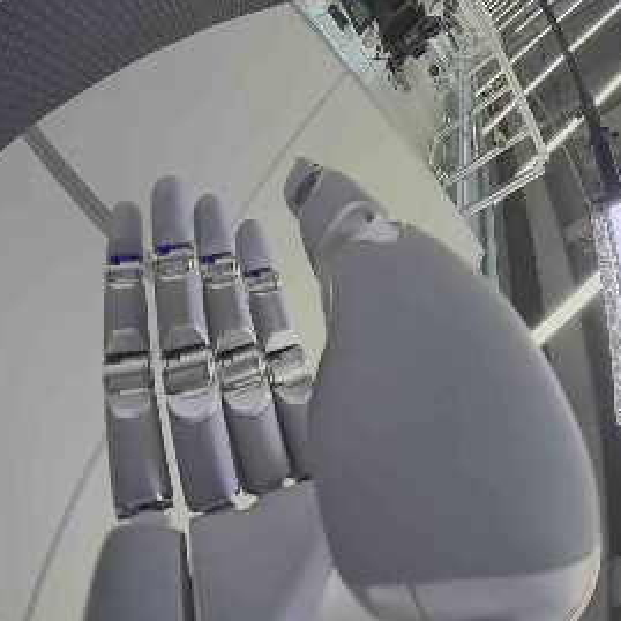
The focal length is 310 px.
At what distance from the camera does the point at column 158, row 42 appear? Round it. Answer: 33 cm.
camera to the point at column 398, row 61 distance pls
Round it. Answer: 186 cm.
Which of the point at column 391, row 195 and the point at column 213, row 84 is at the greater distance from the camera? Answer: The point at column 391, row 195.
